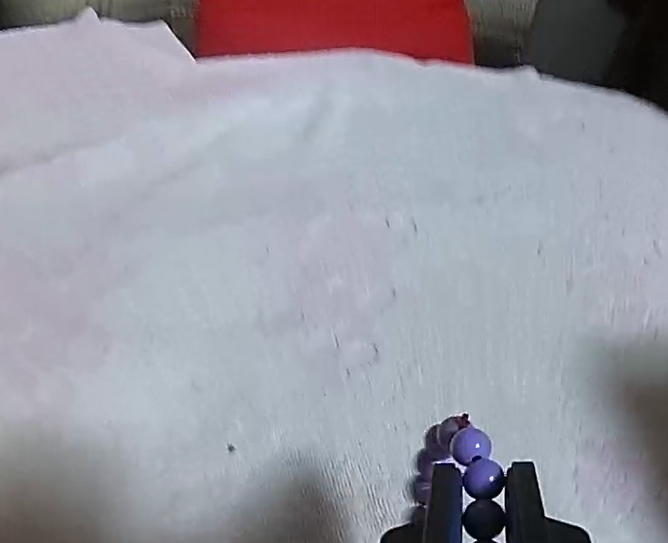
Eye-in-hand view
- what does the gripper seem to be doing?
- picking up or holding a string of purple beads
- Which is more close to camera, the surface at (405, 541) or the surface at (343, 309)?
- The surface at (405, 541)
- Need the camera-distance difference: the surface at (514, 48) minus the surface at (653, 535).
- Around 81.1 centimetres
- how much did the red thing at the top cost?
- can't tell from the photo
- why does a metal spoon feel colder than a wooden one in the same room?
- metal conducts heat away from your hand faster than wood does.
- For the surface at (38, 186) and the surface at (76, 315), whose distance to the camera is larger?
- The surface at (38, 186)
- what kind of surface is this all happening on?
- it's a surface covered with a pale, slightly wrinkled cloth.
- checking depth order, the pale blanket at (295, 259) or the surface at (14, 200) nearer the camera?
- The pale blanket at (295, 259)
